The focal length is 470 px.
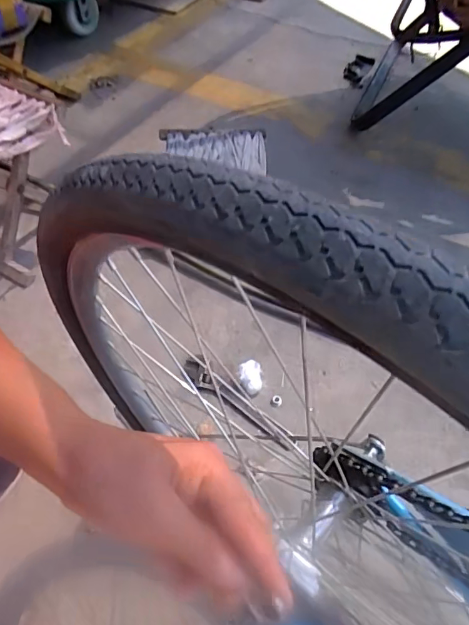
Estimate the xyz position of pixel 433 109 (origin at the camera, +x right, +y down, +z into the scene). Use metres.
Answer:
(0.578, -0.591, 1.371)

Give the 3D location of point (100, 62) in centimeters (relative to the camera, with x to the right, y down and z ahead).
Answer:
(-44.0, -82.6, 155.3)

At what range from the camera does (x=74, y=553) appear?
0.688 m

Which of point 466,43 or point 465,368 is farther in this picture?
point 466,43

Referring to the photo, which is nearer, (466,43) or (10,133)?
(10,133)

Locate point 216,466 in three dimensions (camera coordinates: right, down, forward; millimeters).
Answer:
(-10, 85, 260)

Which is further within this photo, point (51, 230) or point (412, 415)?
point (412, 415)

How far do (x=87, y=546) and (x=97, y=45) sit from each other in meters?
1.529

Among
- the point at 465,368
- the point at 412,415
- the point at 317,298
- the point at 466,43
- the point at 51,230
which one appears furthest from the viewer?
the point at 466,43

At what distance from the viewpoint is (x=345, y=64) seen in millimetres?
1508

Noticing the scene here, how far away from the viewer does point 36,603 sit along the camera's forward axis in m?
0.656

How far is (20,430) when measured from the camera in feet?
0.891

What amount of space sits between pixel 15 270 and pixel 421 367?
1007 millimetres

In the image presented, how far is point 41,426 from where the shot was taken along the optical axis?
0.264 meters

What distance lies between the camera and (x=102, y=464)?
0.256m

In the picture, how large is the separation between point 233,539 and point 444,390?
0.551 feet

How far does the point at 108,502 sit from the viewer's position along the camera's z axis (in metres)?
0.252

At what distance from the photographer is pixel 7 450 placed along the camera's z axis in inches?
11.15

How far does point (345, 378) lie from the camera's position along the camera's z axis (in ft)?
2.868

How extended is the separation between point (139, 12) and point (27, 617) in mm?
1836

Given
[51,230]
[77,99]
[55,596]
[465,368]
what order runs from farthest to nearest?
[77,99] > [55,596] > [51,230] > [465,368]

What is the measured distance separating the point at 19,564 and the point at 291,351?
55.0 cm

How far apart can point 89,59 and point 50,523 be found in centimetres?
143.0
